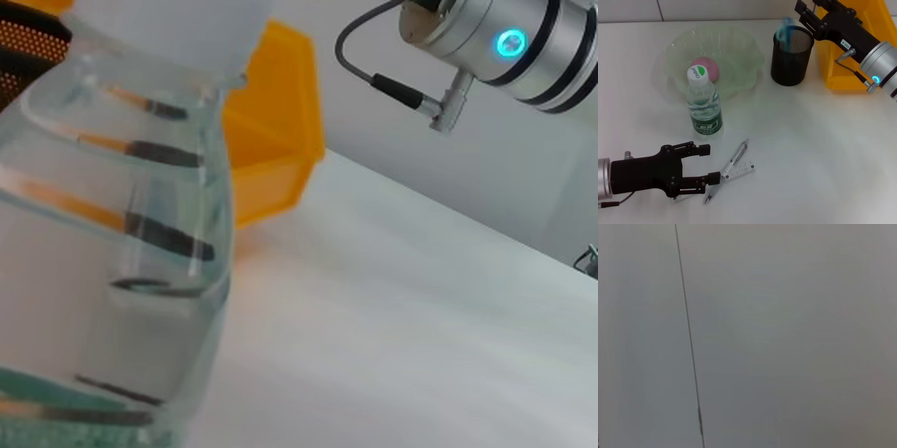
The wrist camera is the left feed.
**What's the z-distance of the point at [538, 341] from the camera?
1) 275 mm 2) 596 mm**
2

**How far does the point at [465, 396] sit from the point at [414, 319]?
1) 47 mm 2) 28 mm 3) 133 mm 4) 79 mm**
4

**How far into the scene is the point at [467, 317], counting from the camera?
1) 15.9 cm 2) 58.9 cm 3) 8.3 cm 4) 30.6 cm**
2

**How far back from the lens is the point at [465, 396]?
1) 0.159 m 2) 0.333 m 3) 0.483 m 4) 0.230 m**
3

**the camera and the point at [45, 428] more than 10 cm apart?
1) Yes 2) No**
1

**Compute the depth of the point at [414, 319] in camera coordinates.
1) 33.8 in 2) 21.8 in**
2

